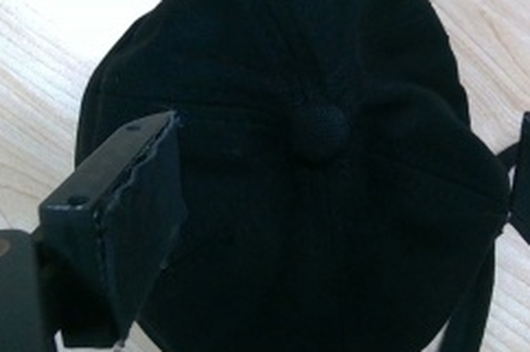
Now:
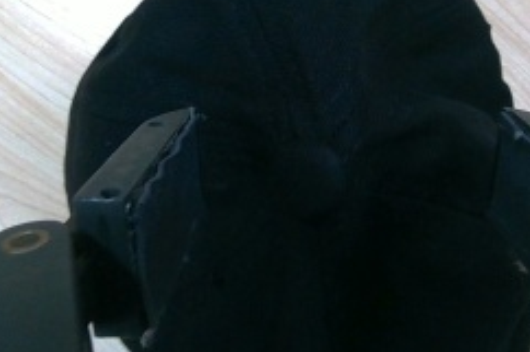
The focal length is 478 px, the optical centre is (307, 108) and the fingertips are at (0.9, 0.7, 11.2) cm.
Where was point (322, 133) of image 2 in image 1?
[330, 96]
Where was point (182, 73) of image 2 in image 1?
[206, 56]
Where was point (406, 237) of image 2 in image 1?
[388, 196]
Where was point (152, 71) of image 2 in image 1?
[178, 55]
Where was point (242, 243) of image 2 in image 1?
[250, 202]
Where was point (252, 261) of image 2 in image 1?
[260, 217]
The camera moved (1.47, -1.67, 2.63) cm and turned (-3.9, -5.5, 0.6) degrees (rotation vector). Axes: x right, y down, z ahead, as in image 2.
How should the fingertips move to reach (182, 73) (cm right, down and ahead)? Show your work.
In image 1: (206, 56)
Lens distortion: small
Corrected for the turn = (206, 56) rotated by (3.9, 5.5, -0.6) degrees = (252, 25)
Disparity in x = 252 - 182 = 70 px
Pixels from centre = 252 - 307 = -55 px
Depth = (focal length * move right - pixels from centre * move ahead) / disparity = (478 * 1.47 - (-55) * 2.63) / 70 = (702.66 - (-144.65)) / 70 = 847.31 / 70 = 12.1 cm
Right of the camera = (x - centre x) * depth / focal length = (182 - 307) * 12.1 / 478 = -3.2 cm
Down from the camera = (y - centre y) * depth / focal length = (73 - 108) * 12.1 / 478 = -0.9 cm
From the fingertips = (right, down, depth) - fingertips = (-3.2, -0.9, 12.1) - (0.9, 0.7, 11.2) = (-4.1, -1.6, 0.9) cm
If I closed now, would that point be between the fingertips? maybe
